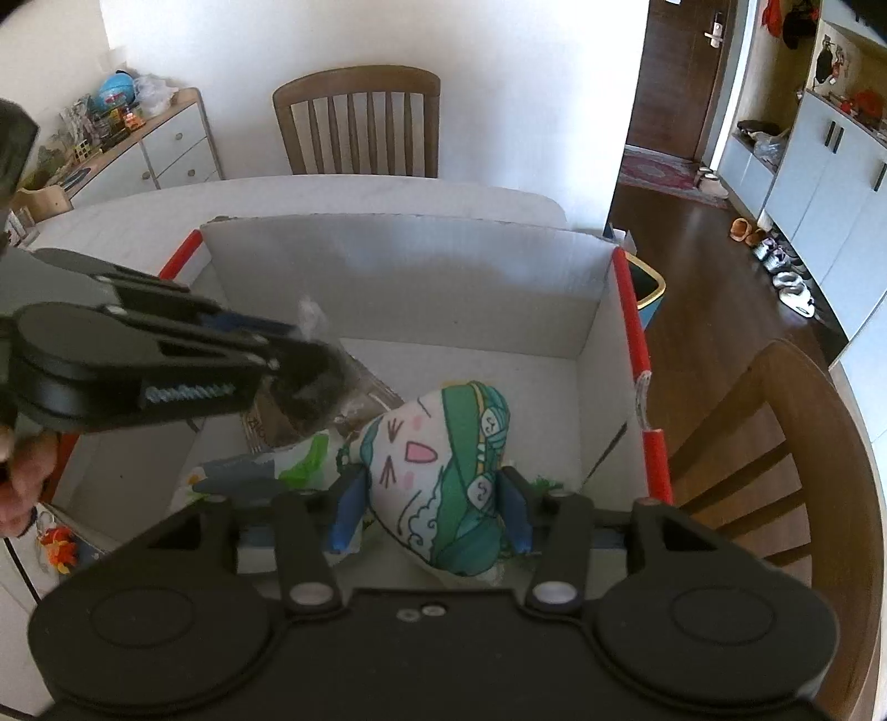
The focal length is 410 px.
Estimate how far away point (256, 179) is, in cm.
51.0
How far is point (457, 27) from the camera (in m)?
0.774
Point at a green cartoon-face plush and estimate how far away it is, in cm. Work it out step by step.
Pixel: (432, 456)
Edges: (404, 405), (500, 548)
Apparent span = √((500 - 404)² + (548 - 405)²) = 172 px
Actual span ≈ 6.0 cm
Distance from the camera = focal length · actual span / apparent span = 410 · 6.0 / 172 = 14.3 cm
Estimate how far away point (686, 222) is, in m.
1.808
